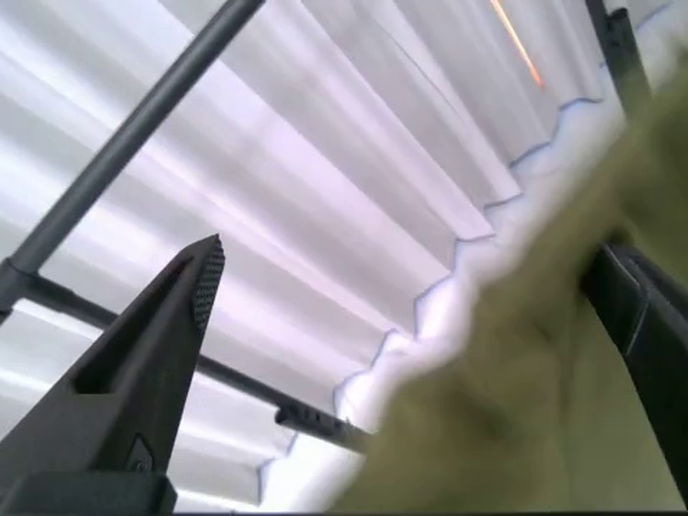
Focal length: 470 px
Question: What's the as-the-crow-flies distance from the point at (412, 318) to the point at (240, 159)? Give it in centimeters. No need to be exact. Leave out the unit.
Answer: 78

Question: What's the as-the-crow-flies distance from the point at (341, 43) to the point at (10, 112)? Give it in centimeters. No need to be exact. Leave out the unit.
Answer: 69

Question: What's the as-the-crow-flies distance from the point at (389, 300) to the point at (367, 29)? Give it in centimeters. No need to be exact. Leave out the unit.
Answer: 78

Question: what depth is the point at (417, 191) at
Give it in centimeters. No need to be exact. Leave out the unit.
Answer: 141

Question: How far away from the viewer does the point at (10, 112) sit? Give it in centimeters. No need to be exact. Leave out the unit.
Answer: 83

Question: Hey, which is nearer the camera, the point at (389, 300) or the point at (341, 43)?
Answer: point at (341, 43)

